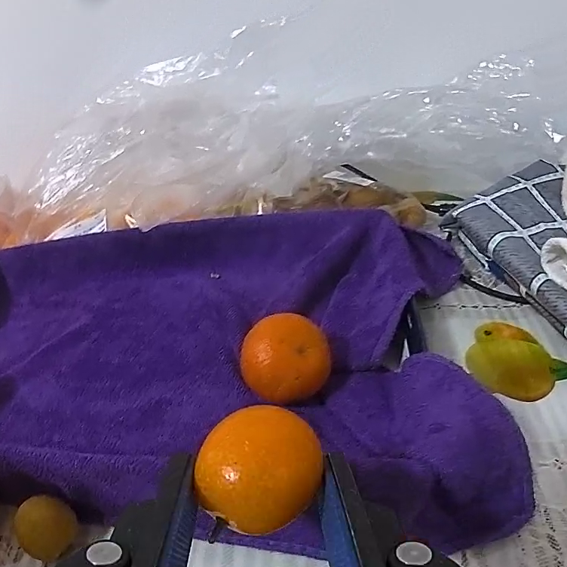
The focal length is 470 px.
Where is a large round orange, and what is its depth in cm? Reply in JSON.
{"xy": [258, 466], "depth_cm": 10.2}
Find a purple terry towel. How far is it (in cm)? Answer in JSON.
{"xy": [104, 343], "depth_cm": 27.6}
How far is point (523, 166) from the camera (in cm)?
30.2
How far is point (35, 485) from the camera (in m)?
0.17
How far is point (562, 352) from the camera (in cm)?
22.0
